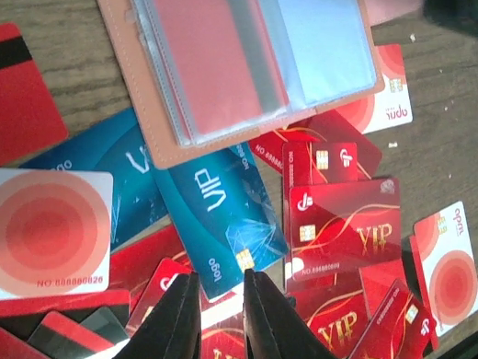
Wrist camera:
1. To line up with the white red-dot card at column 26, row 233, should the gripper slide right or left?
Left
2. To get to the red circle at column 454, row 283, must the white red-dot card at column 26, row 233 move right or left in the picture?
Right
3. Along the gripper's pointing axis, does a displacement of 27cm leave the fingertips short of the plane level with the red circle at column 454, row 283? Write 1 for yes and 0 for no.
0
